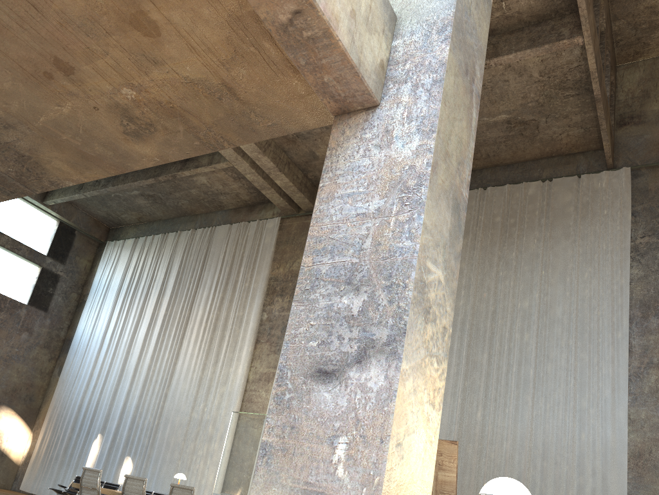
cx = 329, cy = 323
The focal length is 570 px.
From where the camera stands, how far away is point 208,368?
1523 centimetres

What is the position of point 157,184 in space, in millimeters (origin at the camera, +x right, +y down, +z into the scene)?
(-5146, -4178, 16970)

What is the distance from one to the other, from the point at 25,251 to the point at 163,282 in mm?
4811

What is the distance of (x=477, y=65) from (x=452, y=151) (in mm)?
872

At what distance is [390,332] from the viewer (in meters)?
2.78

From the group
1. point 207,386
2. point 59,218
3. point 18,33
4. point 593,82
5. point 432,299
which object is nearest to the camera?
point 432,299

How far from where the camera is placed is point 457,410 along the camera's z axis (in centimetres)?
1125

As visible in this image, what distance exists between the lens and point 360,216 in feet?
10.4

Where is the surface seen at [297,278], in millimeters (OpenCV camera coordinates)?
(-865, -1222, 15051)

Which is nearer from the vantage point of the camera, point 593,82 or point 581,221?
point 593,82

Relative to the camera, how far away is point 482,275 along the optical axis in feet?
39.9

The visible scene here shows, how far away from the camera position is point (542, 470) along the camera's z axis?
10.1 meters

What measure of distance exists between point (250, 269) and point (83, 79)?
37.0 feet

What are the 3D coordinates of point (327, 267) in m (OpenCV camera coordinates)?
(-0.01, -0.32, 3.14)

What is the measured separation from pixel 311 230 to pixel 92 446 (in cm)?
1522

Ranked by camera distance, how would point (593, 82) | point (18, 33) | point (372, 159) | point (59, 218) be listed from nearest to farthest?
point (372, 159), point (18, 33), point (593, 82), point (59, 218)

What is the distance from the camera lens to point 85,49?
421 cm

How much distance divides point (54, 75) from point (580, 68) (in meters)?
9.19

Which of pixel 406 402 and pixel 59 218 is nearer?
pixel 406 402

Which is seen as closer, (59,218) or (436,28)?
(436,28)

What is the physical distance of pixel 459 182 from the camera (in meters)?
3.45

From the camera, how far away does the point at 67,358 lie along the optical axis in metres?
18.6

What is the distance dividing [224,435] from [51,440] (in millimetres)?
6924
